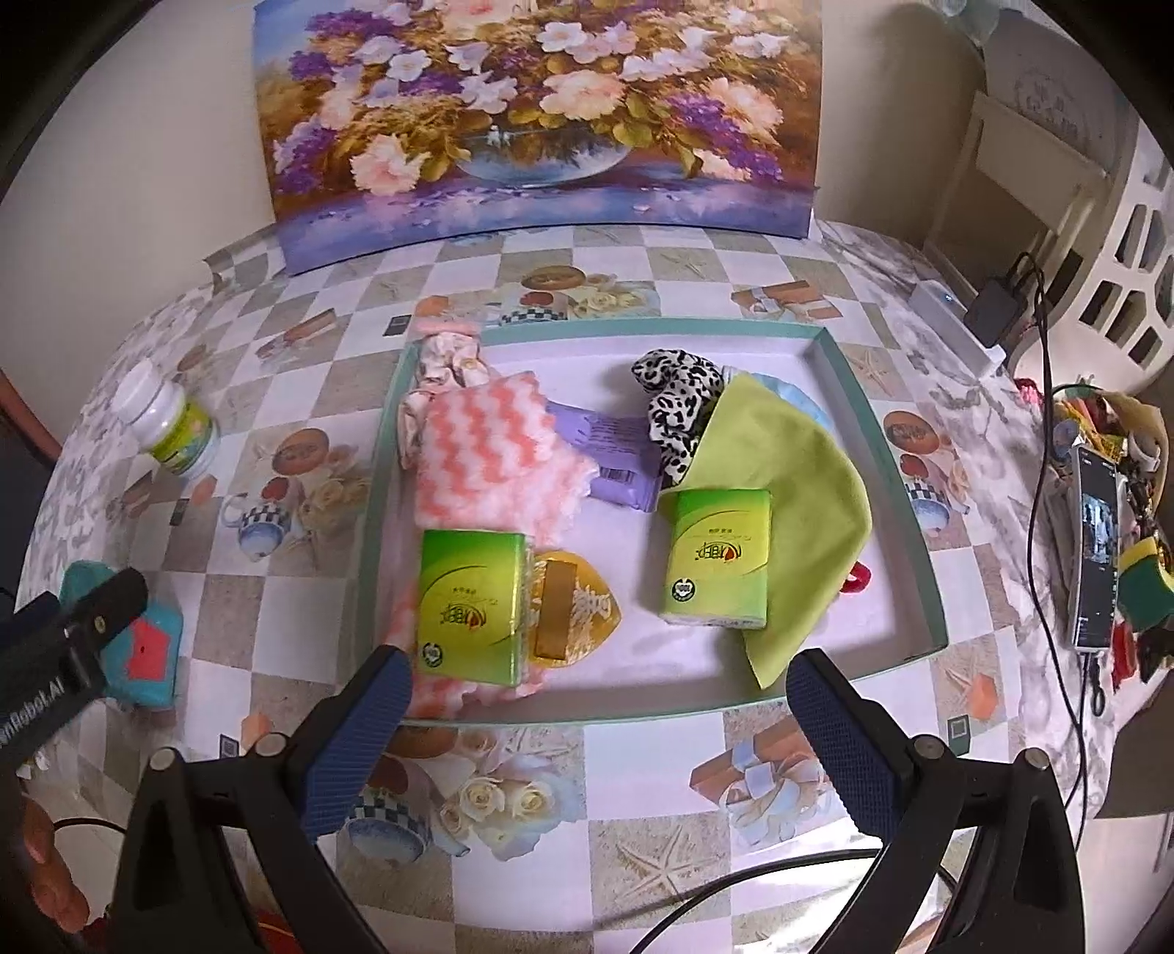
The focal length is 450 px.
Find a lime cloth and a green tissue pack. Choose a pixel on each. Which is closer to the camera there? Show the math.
Lime cloth: at (760, 442), depth ≈ 21.0 cm
Green tissue pack: at (475, 574), depth ≈ 17.7 cm
Compare the depths: 17.7 < 21.0
Closer: green tissue pack
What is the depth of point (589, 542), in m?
0.23
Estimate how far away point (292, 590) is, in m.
0.23
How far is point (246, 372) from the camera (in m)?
0.32
